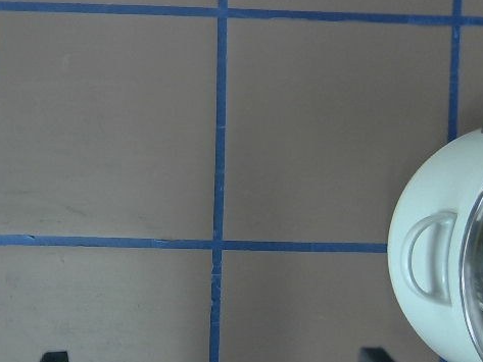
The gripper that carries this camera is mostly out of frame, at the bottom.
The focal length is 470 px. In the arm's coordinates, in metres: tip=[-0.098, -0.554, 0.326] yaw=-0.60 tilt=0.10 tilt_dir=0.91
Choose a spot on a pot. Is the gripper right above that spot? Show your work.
Pot: pixel (443, 224)
Going straight down, the gripper lands at: (183, 245)
Offset right in the picture: about 0.206 m
Offset up in the picture: about 0.028 m
Picture right, in the arm's axes = (cos(yaw), sin(yaw)) = (cos(-0.60), sin(-0.60)) = (0.825, -0.565)
Picture up, in the arm's axes = (-sin(yaw), cos(yaw)) = (0.565, 0.825)
Move = offset right * picture right + offset up * picture up = 0.206 * (0.825, -0.565) + 0.028 * (0.565, 0.825) = (0.186, -0.093) m
Target = tip + move = (-0.098, -0.554) + (0.186, -0.093) = (0.088, -0.647) m
Length of the move = sqrt(0.186^2 + (-0.093)^2) = 0.208 m
Lined up (within 0.02 m)? 0.208 >= 0.02, so no
